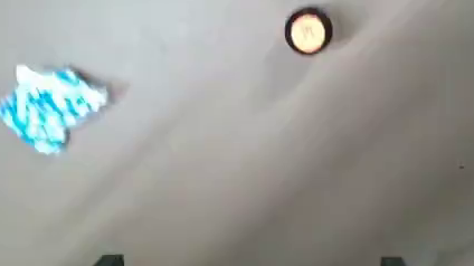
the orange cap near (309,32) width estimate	4.4 cm
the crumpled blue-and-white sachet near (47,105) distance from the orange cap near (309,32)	32.0 cm
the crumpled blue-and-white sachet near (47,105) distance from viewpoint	49.6 cm
